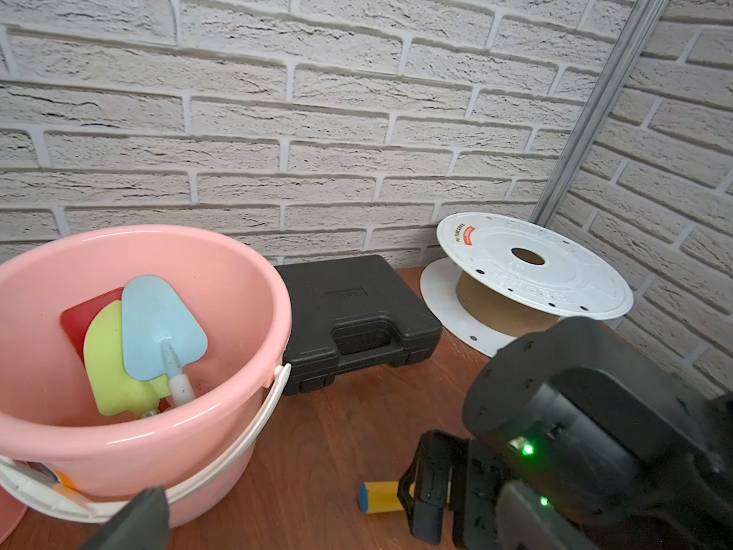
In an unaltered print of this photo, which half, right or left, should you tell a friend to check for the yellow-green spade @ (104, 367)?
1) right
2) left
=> 2
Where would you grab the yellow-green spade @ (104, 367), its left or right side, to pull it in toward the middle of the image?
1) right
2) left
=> 1
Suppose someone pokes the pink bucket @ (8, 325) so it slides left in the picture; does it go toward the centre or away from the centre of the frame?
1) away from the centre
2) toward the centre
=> 1
